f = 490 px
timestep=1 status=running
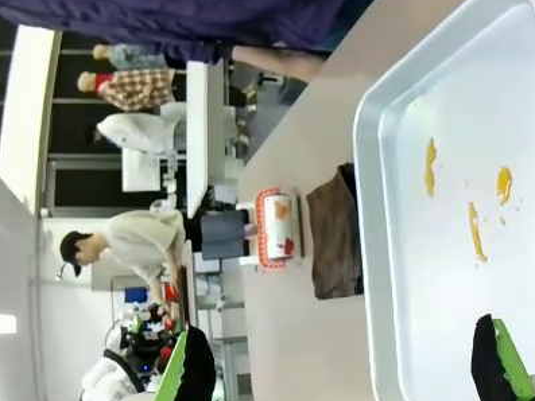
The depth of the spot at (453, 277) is 1.3 feet.
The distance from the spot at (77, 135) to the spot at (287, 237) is 19.3 feet.
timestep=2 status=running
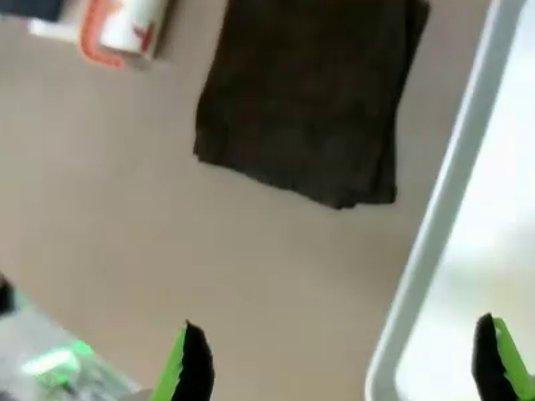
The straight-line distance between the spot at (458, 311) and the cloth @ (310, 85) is 0.6 feet.
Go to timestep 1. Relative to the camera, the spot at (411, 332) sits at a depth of 1.5 feet.
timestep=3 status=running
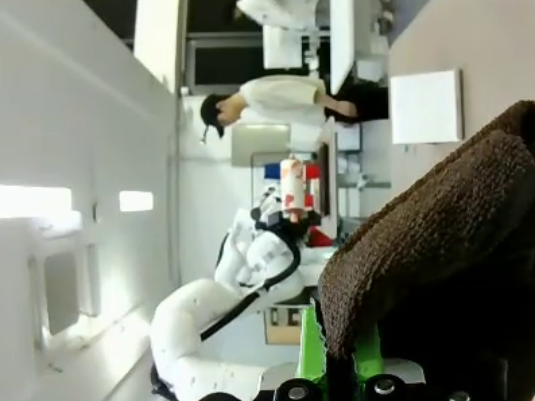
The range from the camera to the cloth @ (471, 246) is 0.4 feet.
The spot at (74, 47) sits 10.8 feet from the camera.
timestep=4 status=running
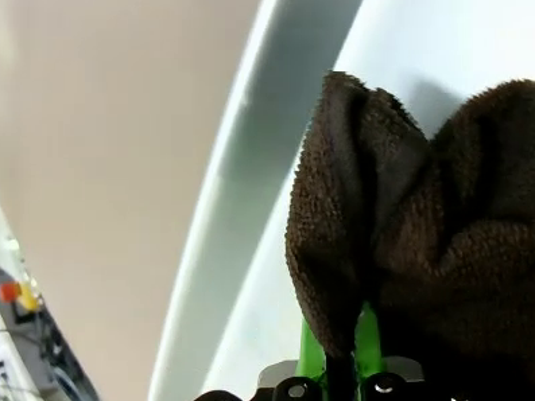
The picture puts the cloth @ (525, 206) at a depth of 0.3 feet.
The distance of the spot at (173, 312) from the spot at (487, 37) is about 0.5 feet.
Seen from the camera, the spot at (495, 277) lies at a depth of 0.3 feet.
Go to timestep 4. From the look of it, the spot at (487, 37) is 0.4 feet from the camera.
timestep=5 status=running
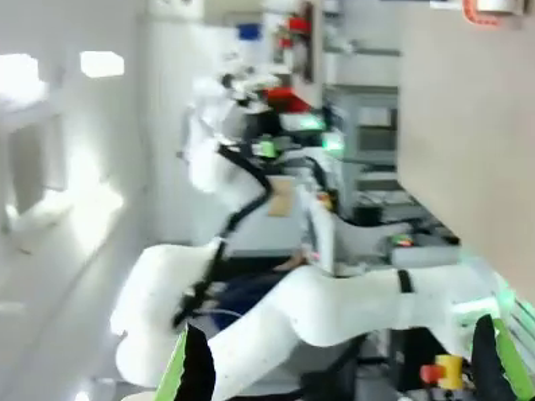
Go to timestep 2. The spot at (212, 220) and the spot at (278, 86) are 0.4 feet apart.
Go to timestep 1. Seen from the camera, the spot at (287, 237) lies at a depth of 2.6 feet.
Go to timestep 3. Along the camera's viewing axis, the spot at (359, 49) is 6.0 feet out.
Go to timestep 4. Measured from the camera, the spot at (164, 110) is 0.8 feet away.
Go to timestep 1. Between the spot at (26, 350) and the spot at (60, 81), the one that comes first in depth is the spot at (26, 350).
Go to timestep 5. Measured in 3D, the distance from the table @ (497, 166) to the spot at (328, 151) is 5.7 feet.
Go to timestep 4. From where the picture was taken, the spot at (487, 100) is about 0.3 feet away.
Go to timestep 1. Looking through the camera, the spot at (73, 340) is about 17.9 feet away.
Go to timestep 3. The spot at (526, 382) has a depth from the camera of 0.4 feet.
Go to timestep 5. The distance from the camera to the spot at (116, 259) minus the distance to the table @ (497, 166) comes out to 13.1 feet.
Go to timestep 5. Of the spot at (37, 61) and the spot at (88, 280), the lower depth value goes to the spot at (37, 61).
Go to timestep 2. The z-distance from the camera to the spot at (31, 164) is 1.8 feet.
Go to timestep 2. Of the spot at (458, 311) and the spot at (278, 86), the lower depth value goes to the spot at (458, 311).
